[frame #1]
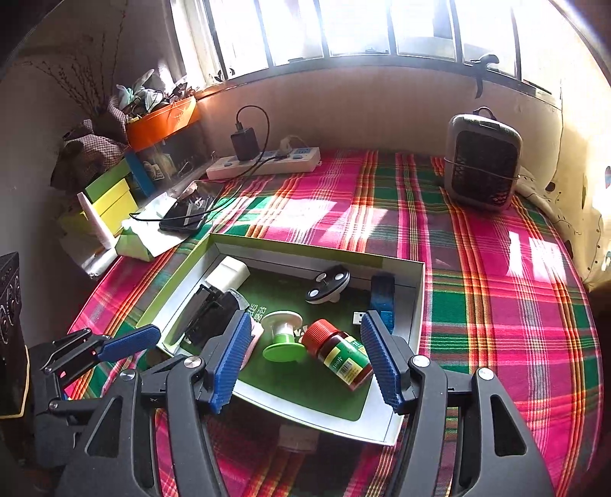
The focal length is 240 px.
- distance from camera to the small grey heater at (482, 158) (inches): 9.0
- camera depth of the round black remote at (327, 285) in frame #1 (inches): 8.0
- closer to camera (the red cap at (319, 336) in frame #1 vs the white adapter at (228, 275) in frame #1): red cap
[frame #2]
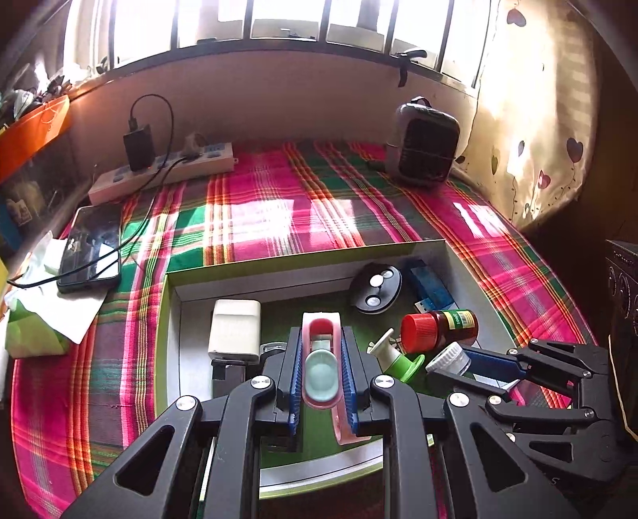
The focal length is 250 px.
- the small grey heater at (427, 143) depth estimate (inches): 12.3
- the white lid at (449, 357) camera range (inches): 5.0
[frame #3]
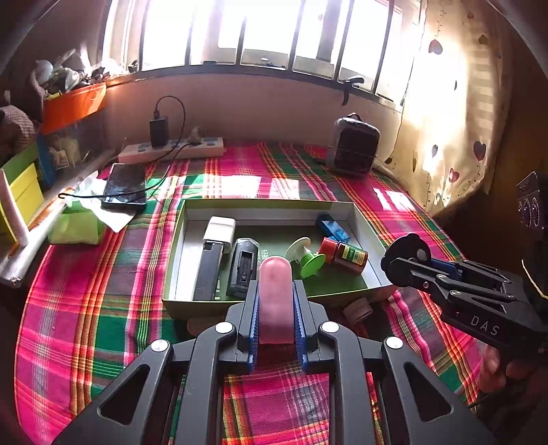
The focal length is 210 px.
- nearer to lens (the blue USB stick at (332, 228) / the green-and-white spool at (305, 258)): green-and-white spool
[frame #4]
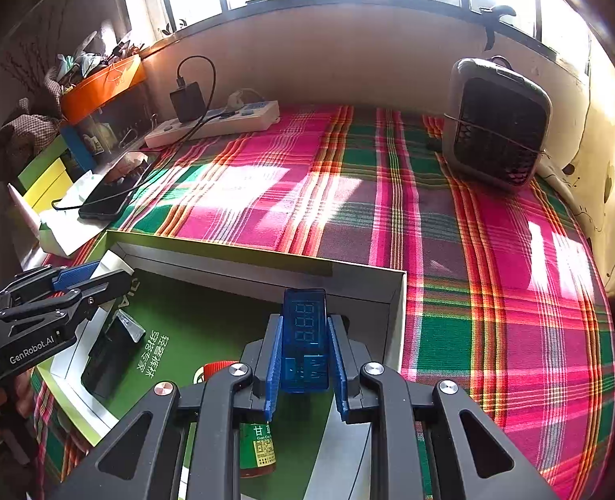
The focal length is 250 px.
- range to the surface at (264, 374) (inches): 2.8
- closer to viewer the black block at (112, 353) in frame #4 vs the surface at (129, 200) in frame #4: black block at (112, 353) in frame #4
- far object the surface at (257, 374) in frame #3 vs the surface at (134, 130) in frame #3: surface at (134, 130) in frame #3
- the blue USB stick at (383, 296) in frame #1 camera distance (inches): 7.4
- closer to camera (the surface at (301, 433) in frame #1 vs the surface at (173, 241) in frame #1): surface at (301, 433) in frame #1
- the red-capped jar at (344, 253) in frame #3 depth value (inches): 8.9
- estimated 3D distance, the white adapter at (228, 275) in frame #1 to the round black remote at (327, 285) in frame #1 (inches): 4.1
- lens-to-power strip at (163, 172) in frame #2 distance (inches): 11.4
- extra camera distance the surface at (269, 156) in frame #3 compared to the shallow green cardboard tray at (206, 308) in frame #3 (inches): 13.0
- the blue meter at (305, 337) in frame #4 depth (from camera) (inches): 4.5
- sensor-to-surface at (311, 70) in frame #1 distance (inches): 15.4
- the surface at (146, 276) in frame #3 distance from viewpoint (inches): 7.8
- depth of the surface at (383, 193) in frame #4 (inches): 8.3
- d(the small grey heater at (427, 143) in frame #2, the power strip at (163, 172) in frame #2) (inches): 15.6
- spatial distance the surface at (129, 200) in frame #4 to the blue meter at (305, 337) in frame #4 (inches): 11.5
